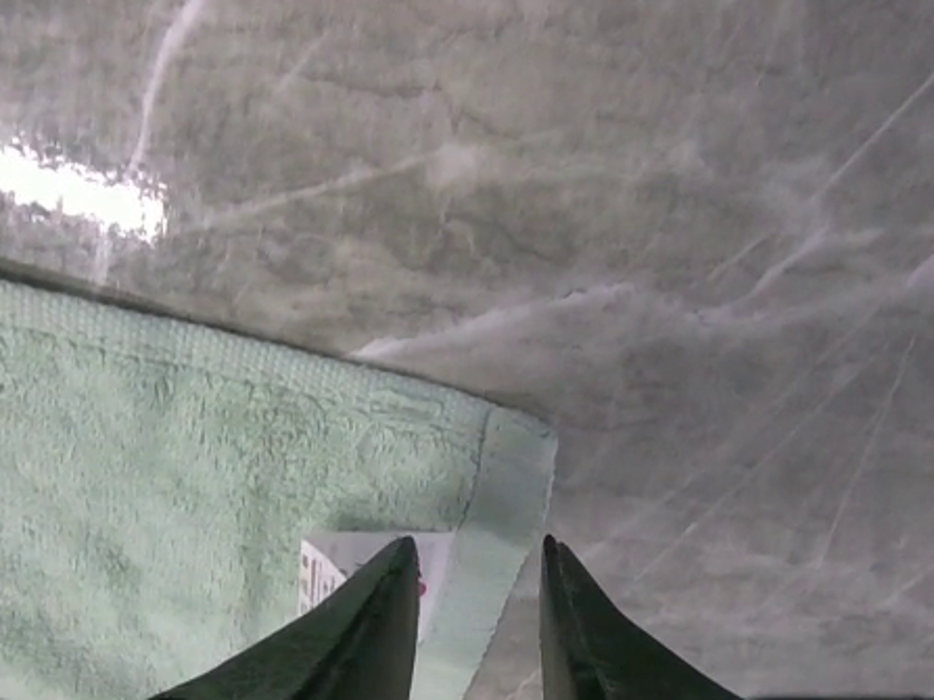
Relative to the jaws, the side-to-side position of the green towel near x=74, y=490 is 3.1 inches to the left.
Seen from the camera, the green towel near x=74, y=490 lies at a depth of 6.2 inches.
